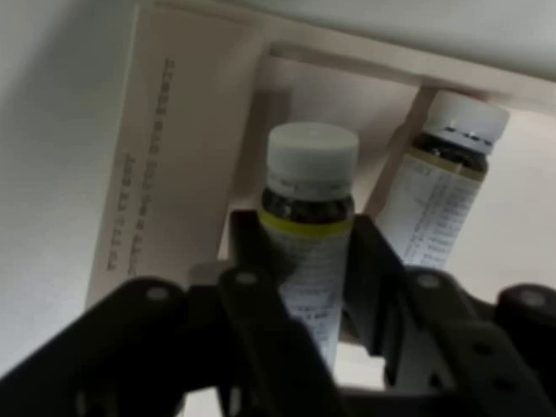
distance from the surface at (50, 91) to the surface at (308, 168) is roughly 0.09 m
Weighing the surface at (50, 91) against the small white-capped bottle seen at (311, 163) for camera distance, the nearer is the small white-capped bottle seen at (311, 163).
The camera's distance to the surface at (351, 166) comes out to 0.16 m.
